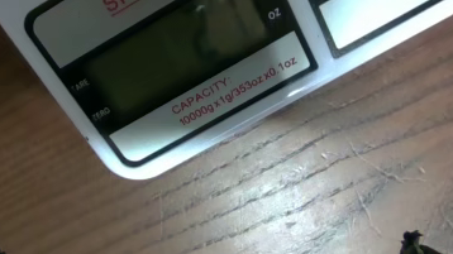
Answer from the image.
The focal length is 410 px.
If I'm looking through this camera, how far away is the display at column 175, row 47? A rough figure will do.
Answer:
12 cm.
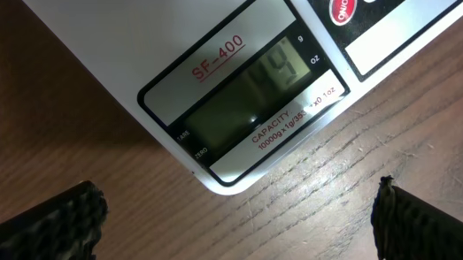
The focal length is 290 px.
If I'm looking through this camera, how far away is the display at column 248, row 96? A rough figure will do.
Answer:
11 cm.
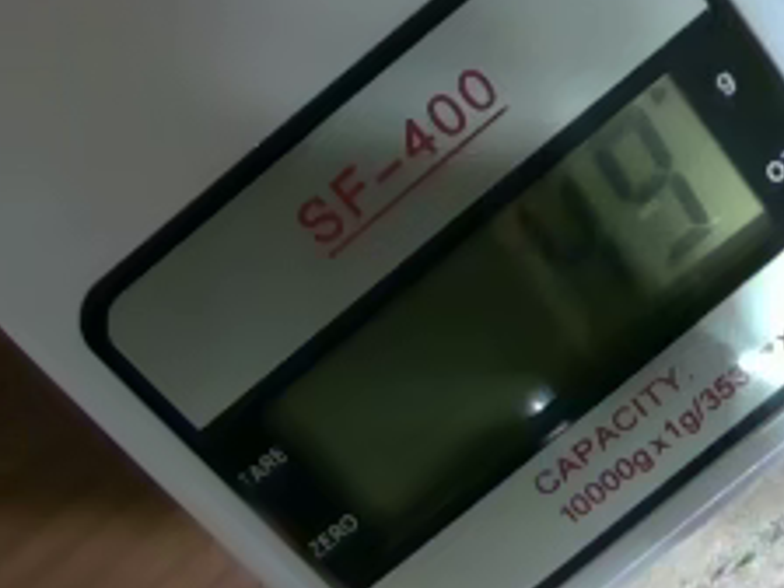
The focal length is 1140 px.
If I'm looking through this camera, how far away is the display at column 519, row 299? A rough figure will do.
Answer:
11 cm.
